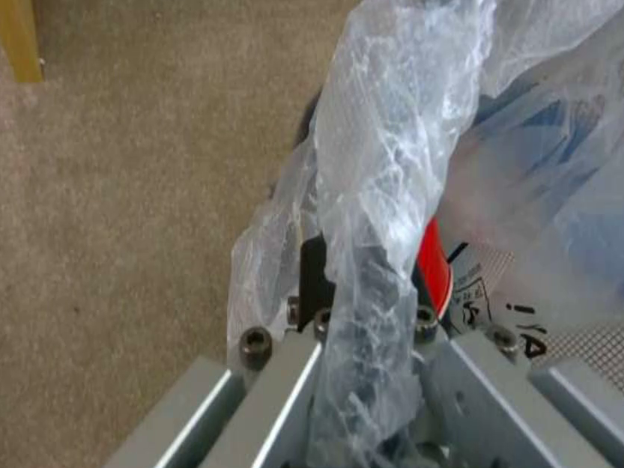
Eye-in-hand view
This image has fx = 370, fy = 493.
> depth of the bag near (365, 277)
It's 3.8 inches away.
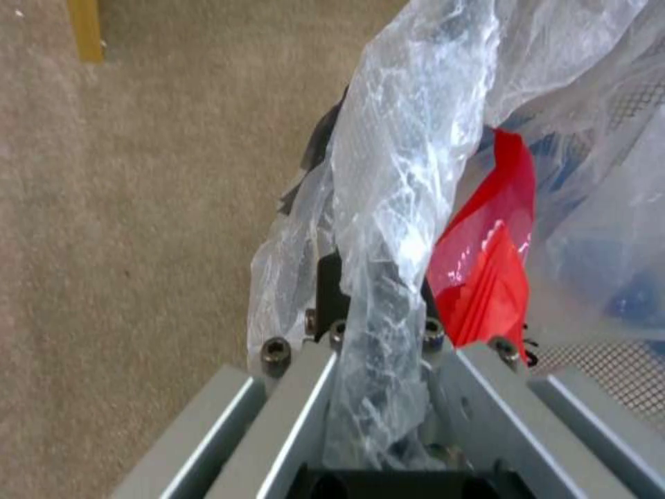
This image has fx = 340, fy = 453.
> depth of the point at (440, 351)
It's 3.9 inches away.
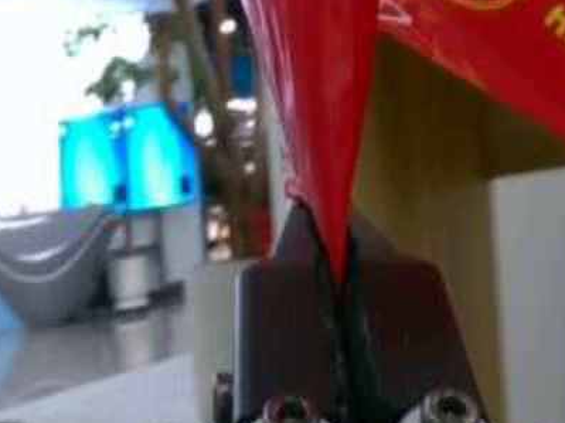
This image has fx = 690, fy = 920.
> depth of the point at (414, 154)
It's 30.5 inches away.
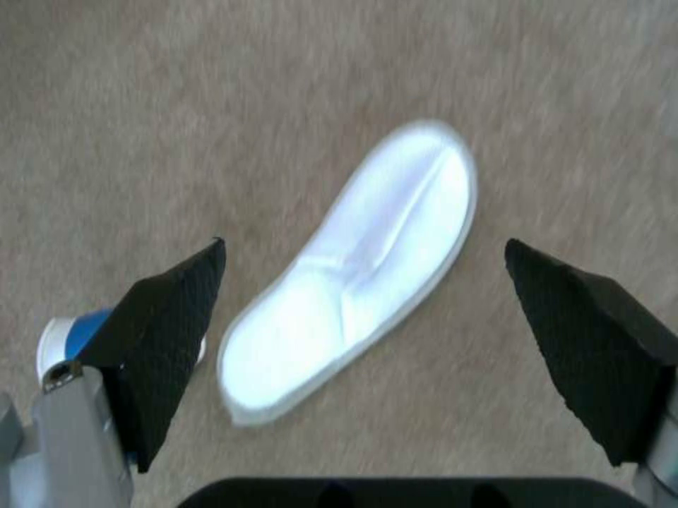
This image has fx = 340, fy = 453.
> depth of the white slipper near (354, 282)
It's 12.8 inches away.
